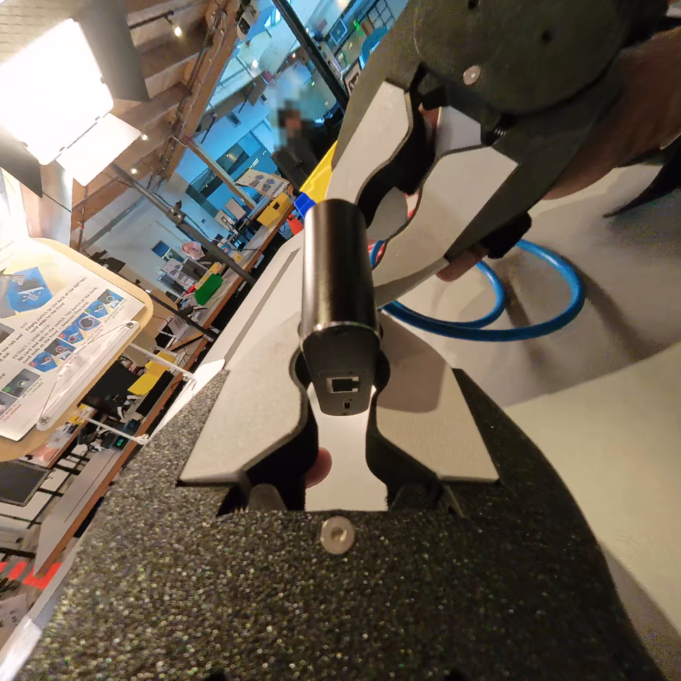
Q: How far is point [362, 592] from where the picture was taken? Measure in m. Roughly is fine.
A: roughly 0.04 m
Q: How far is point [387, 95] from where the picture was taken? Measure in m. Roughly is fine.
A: roughly 0.12 m
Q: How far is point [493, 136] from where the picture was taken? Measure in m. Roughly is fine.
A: roughly 0.11 m
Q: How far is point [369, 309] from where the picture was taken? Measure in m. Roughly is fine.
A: roughly 0.07 m
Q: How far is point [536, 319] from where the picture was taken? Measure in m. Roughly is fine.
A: roughly 0.17 m
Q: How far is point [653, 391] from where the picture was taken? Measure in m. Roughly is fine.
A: roughly 0.12 m
